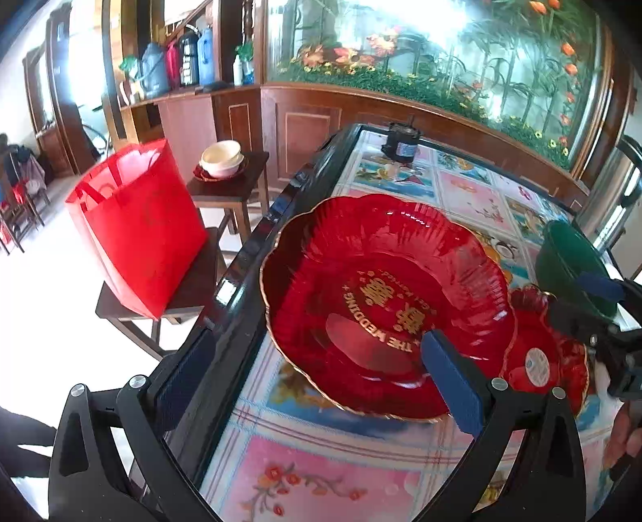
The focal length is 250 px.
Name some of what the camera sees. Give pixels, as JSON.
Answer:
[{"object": "round sticker", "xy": [541, 357]}, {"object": "dark green plastic basin", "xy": [572, 262]}]

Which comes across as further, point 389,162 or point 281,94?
point 281,94

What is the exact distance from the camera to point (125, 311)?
459mm

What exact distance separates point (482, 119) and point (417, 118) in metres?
0.339

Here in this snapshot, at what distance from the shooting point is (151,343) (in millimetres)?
633

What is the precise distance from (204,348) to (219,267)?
21.54 inches

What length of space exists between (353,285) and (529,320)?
200mm

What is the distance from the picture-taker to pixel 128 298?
0.386 metres

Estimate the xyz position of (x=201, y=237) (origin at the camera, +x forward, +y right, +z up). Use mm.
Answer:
(552, -289, 57)

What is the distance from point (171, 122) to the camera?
1.033 meters

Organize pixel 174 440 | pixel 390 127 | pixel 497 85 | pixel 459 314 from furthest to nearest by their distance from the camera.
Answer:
pixel 497 85
pixel 390 127
pixel 459 314
pixel 174 440

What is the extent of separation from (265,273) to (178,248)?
380 mm

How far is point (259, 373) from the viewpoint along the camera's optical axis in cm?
16.2

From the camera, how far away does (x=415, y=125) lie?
0.968 metres

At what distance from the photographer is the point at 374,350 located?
7.08 inches

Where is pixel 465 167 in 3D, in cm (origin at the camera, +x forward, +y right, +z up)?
(42.4, 29.6, 19.3)

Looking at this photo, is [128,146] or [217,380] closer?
[217,380]

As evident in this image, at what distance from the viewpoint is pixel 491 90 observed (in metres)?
0.767
